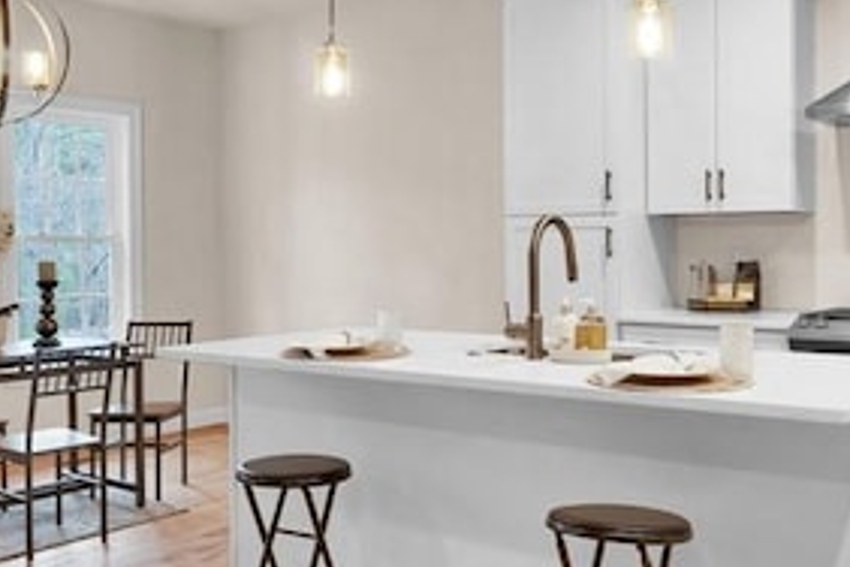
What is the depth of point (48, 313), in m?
5.098
